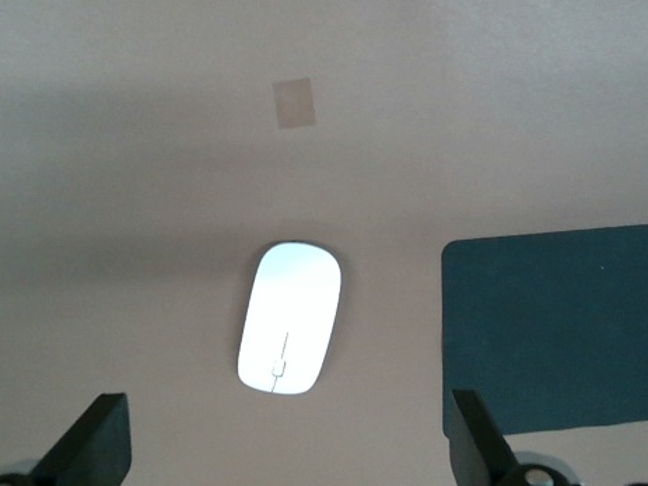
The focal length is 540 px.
<question>Approach-axis distance from fingertips to the mouse, please. Report lengths in centimetres.</question>
<answer>20cm.</answer>
<question>Are you pointing at the mouse closely enough that the miss is under 4cm? (yes/no)</question>
<answer>Yes.</answer>
